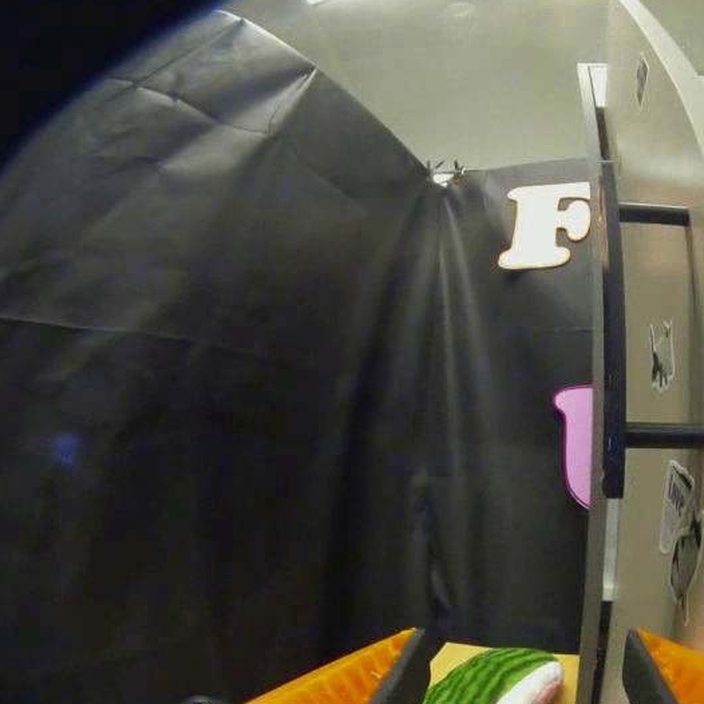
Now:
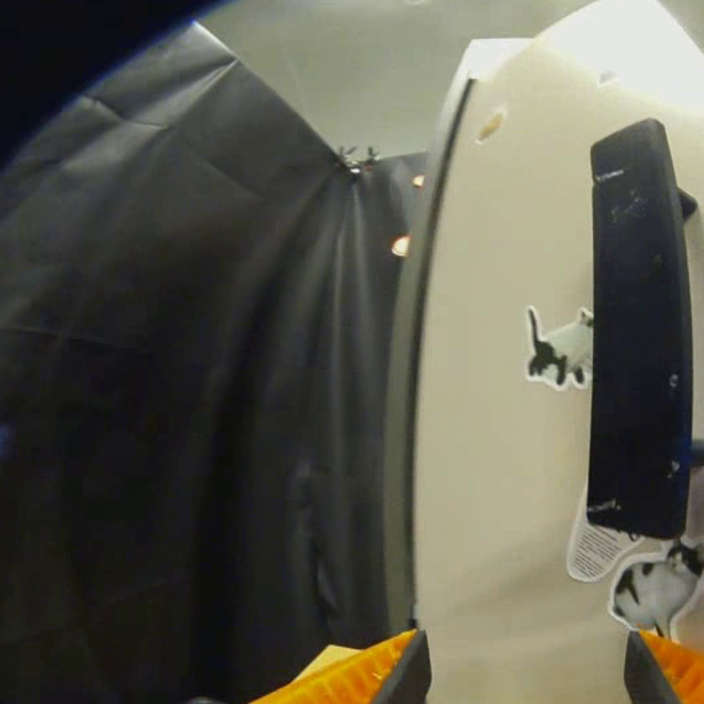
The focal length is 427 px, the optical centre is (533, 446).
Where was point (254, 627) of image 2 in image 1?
[365, 625]
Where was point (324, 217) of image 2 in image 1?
[425, 229]
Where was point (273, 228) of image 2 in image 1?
[377, 243]
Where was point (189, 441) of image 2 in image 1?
[309, 446]
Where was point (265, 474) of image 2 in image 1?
[384, 478]
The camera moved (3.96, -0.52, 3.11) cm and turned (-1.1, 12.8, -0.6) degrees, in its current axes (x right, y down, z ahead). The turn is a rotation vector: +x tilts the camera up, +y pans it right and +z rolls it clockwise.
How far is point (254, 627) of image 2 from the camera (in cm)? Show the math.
In image 1: (365, 625)
Lens distortion: too large to triangulate
Depth ≈ 63.1 cm
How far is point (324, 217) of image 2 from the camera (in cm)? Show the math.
In image 1: (425, 229)
Lens distortion: too large to triangulate
Depth ≈ 78.9 cm
